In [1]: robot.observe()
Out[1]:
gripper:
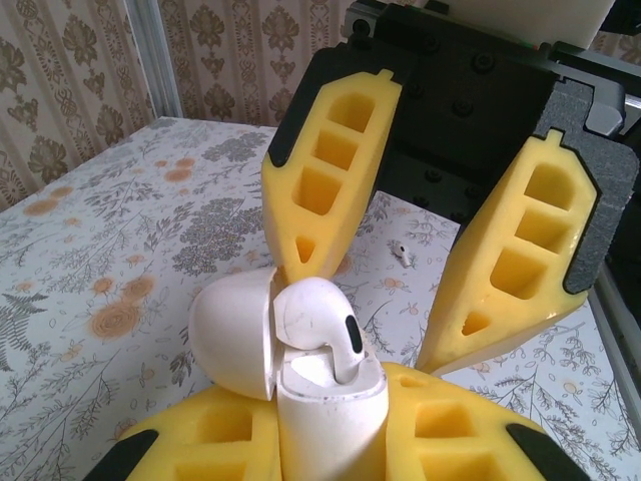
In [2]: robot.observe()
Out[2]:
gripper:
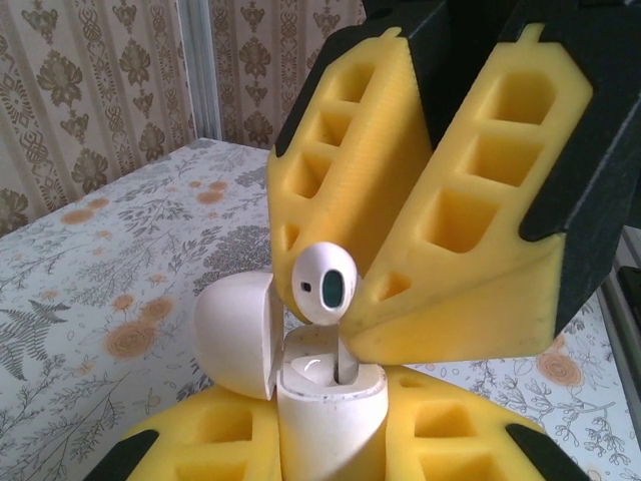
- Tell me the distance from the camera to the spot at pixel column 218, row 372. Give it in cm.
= 7
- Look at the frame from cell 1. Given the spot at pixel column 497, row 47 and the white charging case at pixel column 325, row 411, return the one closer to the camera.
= white charging case at pixel column 325, row 411
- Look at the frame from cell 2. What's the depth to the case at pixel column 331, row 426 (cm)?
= 6
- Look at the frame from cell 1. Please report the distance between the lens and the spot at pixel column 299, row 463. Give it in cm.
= 6
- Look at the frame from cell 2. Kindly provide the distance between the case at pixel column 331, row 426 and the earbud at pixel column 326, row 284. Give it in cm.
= 2
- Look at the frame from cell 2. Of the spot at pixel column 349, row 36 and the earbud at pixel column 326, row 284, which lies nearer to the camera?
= earbud at pixel column 326, row 284
